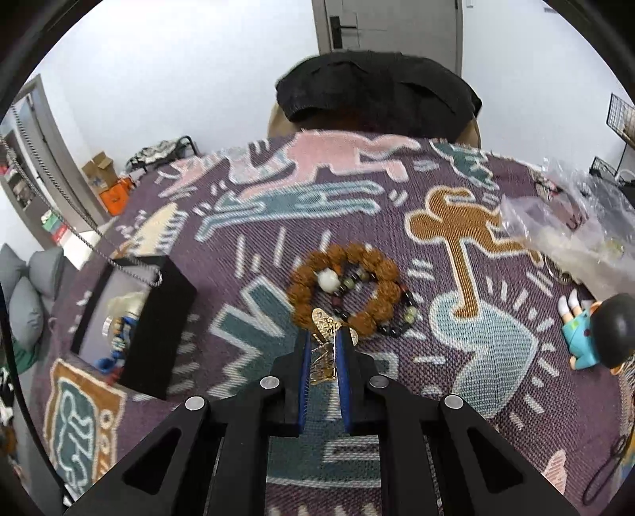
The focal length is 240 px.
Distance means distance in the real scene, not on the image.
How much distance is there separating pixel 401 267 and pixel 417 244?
35 mm

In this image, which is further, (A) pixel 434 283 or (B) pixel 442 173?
(B) pixel 442 173

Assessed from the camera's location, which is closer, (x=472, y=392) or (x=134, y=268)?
(x=472, y=392)

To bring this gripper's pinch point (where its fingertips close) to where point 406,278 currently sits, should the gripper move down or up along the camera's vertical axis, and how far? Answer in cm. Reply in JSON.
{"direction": "up", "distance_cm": 3.2}

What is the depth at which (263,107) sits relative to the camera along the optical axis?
4.257 ft

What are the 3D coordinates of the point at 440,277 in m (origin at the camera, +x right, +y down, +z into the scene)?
(0.107, 0.004, 0.202)

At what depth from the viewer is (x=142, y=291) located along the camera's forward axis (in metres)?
0.22

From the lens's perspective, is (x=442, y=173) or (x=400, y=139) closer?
(x=442, y=173)

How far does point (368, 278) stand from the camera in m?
0.20

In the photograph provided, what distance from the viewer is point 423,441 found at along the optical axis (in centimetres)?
5.0

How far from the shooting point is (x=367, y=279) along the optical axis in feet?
0.67

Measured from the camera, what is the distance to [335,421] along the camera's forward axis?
0.14m

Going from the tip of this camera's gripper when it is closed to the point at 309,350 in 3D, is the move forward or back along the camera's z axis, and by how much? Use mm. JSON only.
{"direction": "back", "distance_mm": 30}

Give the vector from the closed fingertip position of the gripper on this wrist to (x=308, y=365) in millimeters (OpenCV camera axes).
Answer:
(-6, 0, -38)

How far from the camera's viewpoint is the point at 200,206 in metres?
0.32

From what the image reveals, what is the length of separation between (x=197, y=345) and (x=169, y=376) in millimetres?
41

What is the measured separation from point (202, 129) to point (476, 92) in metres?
1.80

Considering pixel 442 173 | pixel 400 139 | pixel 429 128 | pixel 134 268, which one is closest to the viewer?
pixel 134 268

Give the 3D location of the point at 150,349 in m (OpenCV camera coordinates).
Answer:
(-0.133, 0.059, 0.150)

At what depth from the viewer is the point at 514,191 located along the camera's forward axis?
0.878ft

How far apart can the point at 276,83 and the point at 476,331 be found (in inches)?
24.88

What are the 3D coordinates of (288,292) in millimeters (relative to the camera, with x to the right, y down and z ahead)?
(-26, 15, 193)

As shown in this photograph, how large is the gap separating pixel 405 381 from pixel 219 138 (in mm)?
1869

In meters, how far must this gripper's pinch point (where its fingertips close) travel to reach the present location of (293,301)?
0.07

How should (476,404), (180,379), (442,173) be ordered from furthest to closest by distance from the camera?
(442,173), (180,379), (476,404)

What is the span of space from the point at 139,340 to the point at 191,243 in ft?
0.52

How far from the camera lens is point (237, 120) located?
1.36 m
